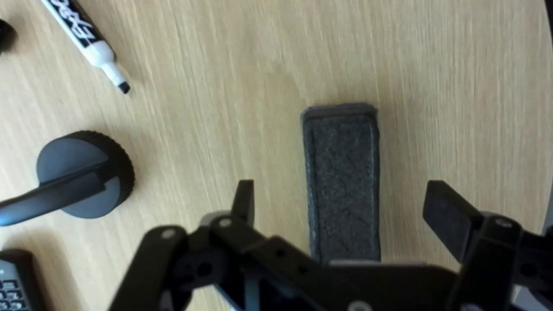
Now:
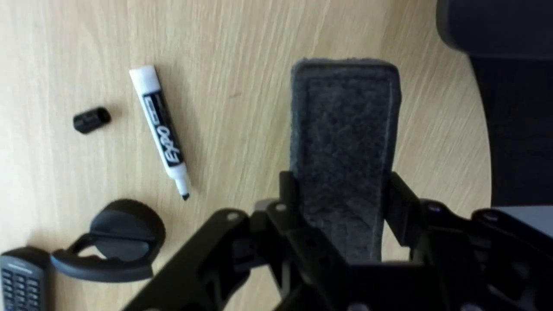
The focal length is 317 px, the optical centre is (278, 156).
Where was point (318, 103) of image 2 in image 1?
moved
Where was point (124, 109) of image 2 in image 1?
[24, 14]
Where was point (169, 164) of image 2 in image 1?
[83, 44]
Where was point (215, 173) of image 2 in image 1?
[148, 46]
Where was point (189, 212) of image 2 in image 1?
[143, 116]
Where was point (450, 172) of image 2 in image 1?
out of view
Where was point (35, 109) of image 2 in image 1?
out of view
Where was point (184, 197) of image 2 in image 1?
[122, 88]
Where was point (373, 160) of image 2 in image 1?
moved
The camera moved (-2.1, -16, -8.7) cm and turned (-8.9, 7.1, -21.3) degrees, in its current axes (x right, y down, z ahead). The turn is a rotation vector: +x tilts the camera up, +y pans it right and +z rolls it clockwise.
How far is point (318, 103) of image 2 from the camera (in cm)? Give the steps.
Match in image 1: it moved, so can't triangulate
Depth by eye ≈ 14.0 cm
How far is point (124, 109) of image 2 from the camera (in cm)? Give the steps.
Match in image 1: (24, 14)
Lens distortion: small
With the camera's turn undone = (24, 14) rotated by (8.9, -7.1, 21.3) degrees = (15, -186)
Parallax in y = -186 - 109 = -295 px
Pixels from centre = -186 - 156 = -342 px
Depth = (focal length * move down - pixels from centre * move ahead) / parallax = (317 * (-16) - (-342) * (-8.7)) / (-295) = (-5072 - 2975.4) / (-295) = -8047.4 / (-295) = 27.3 cm
